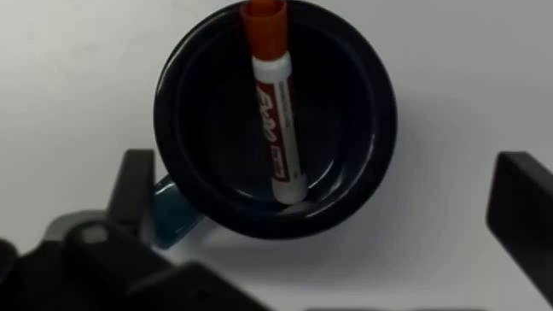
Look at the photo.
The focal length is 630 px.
Tell me how far into the scene the spot at pixel (x=343, y=37) sits, measured from the camera. I need it in millimeters.
=> Approximately 268 mm
Tell me how far into the scene the spot at pixel (x=14, y=140) sits, measured from the camera. I need it in millimeters.
=> Approximately 354 mm
Tell me how far into the scene the spot at pixel (x=228, y=249) sits, measured from the camera. I need it in millimeters.
=> Approximately 355 mm
